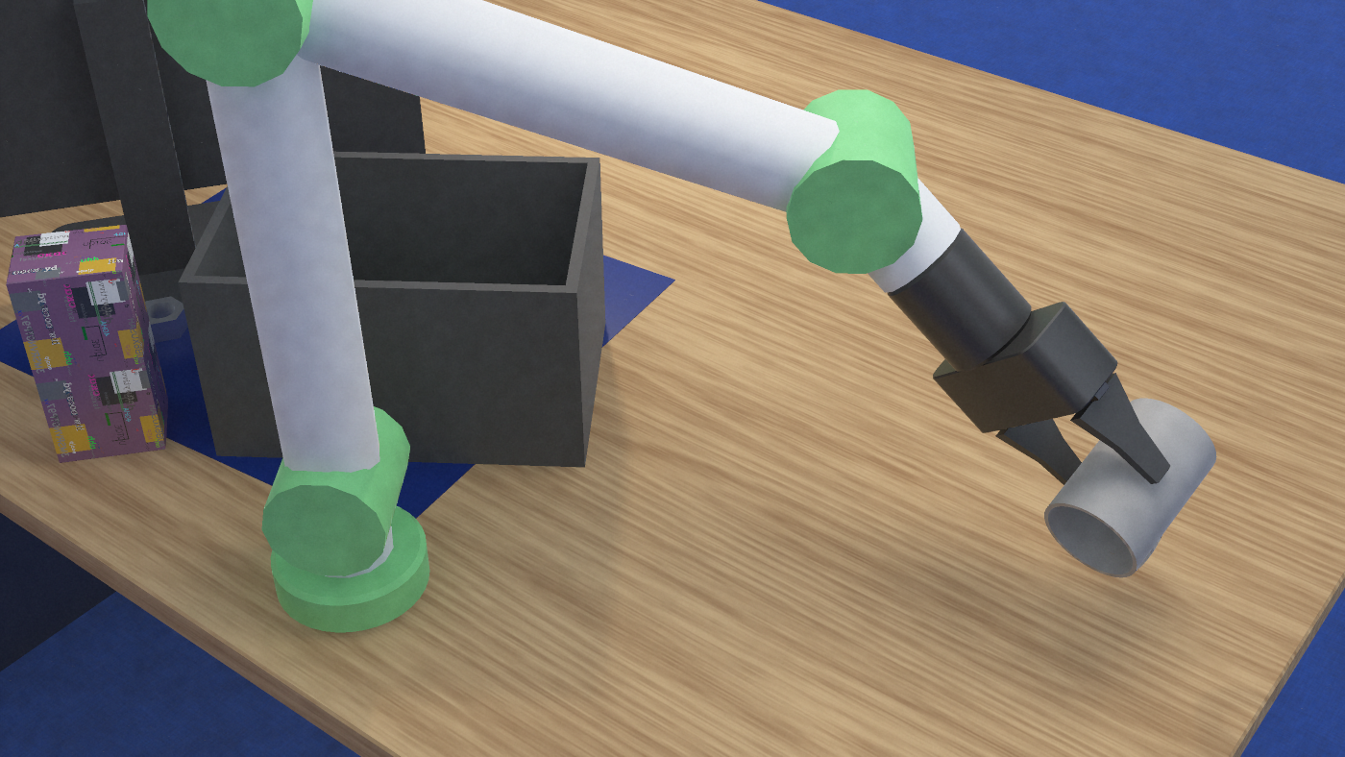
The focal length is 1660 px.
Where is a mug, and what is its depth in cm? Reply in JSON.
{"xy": [1130, 494], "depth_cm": 108.6}
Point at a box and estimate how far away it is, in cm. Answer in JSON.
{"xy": [89, 342], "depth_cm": 127.5}
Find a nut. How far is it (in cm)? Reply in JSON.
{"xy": [166, 318], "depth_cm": 146.2}
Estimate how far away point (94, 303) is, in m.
1.26
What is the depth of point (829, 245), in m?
1.06
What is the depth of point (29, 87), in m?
1.43
